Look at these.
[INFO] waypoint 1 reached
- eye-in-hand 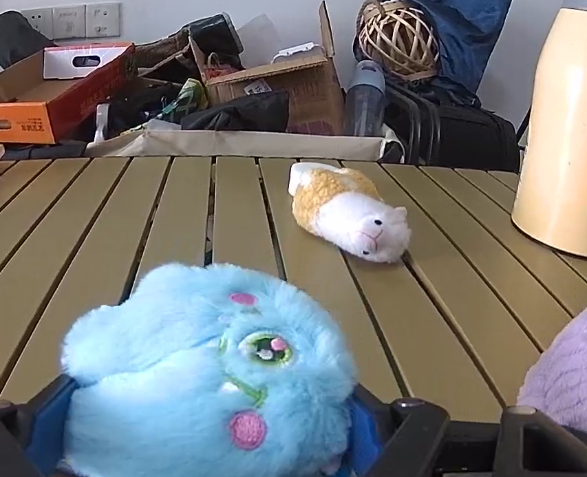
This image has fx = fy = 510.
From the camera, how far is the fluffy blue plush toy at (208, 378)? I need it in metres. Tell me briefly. Somewhere near 0.116 meters.
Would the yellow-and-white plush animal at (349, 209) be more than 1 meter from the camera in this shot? no
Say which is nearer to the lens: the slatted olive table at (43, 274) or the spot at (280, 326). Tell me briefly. Closer: the spot at (280, 326)
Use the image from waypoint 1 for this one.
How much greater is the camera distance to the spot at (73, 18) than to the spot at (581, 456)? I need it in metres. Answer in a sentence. It's 1.030 meters deeper.
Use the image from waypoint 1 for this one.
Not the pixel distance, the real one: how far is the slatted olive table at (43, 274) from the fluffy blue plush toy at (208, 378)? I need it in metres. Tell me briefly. About 0.327 meters apart.
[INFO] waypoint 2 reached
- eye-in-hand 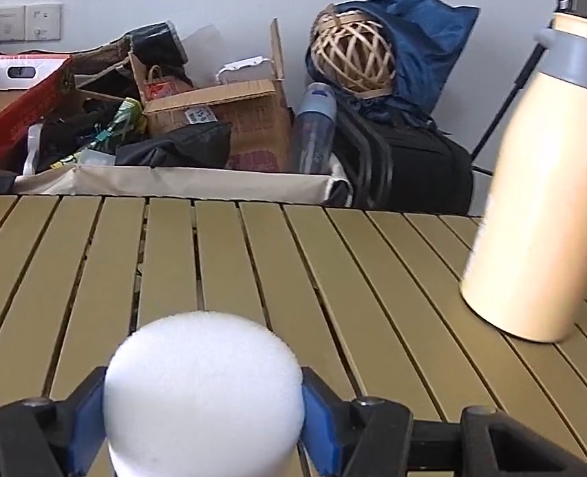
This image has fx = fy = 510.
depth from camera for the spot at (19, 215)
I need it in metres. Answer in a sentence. It's 0.579 meters away.
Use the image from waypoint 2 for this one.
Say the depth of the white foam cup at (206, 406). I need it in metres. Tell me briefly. Roughly 0.120 meters.
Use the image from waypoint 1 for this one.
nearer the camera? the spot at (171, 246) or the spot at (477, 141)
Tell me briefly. Looks like the spot at (171, 246).
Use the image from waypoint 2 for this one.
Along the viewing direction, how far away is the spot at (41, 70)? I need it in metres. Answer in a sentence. It's 0.871 meters away.
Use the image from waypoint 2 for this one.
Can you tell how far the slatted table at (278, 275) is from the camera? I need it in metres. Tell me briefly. About 0.539 meters.
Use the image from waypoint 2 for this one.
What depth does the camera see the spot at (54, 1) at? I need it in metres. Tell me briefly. About 0.997 meters.
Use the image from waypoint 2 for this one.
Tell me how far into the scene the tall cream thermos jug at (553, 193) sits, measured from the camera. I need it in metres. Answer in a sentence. I'd estimate 0.430 meters.
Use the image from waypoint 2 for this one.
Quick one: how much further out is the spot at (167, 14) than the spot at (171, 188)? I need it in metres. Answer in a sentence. My estimate is 0.362 meters.
